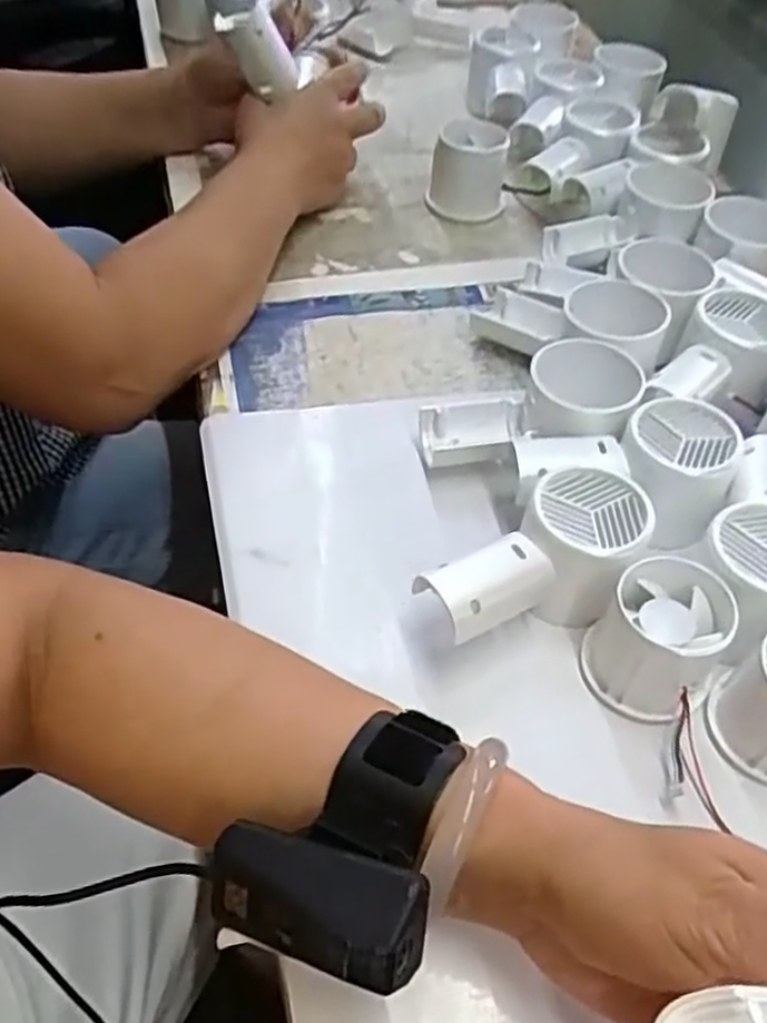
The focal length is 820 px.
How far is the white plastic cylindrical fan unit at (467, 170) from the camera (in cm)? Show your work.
Edge pixels: (467, 117), (467, 223)
Real span ≈ 7.8 cm
Span in pixels = 223 - 117 = 106 px
Depth = focal length · real span / span in pixels = 820 · 7.8 / 106 = 60.3 cm
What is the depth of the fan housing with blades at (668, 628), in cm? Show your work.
Edge pixels: (702, 565), (613, 709)
Real span ≈ 7.5 cm
Span in pixels = √((702 - 613)² + (709 - 565)²) = 169 px
Depth = focal length · real span / span in pixels = 820 · 7.5 / 169 = 36.4 cm
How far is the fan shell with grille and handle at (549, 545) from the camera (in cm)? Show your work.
Edge pixels: (452, 642), (643, 490)
Real span ≈ 11.3 cm
Span in pixels = √((643 - 452)² + (642 - 490)²) = 244 px
Depth = focal length · real span / span in pixels = 820 · 11.3 / 244 = 38.0 cm
